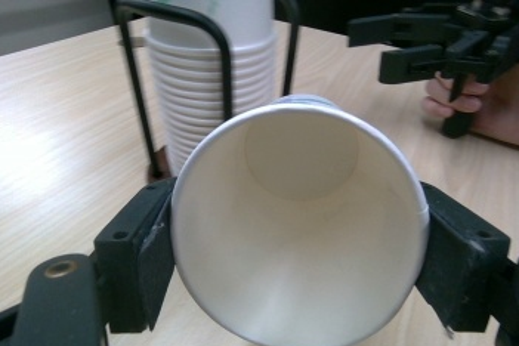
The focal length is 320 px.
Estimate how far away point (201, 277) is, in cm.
8.8
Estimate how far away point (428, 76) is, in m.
0.23
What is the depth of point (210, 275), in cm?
9.0
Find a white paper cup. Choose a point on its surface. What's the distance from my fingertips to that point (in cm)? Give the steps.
Where the fingertips would meet: at (281, 198), depth ≈ 11.4 cm
White paper cup: at (300, 210), depth ≈ 13.2 cm
Ahead = object depth - fingertip depth = 13.2 - 11.4 = 1.8 cm
Right of the fingertips ≈ 0.9 cm
Down from the fingertips ≈ 0.6 cm
Total distance = sqrt(ahead^2 + right^2 + down^2) = sqrt(1.8^2 + 0.9^2 + 0.6^2) = 2.1 cm
